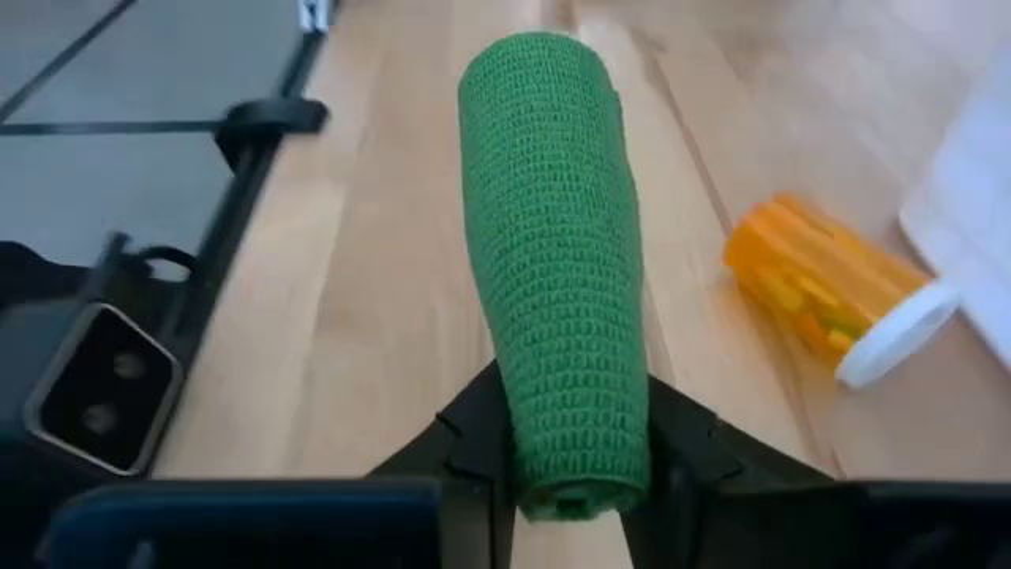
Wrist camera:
[request] check: width of the green bar < 0.01 metres? Return a boolean.
[reply] false
[request] real length of the green bar (m)? A rough figure will do.
[reply] 0.09
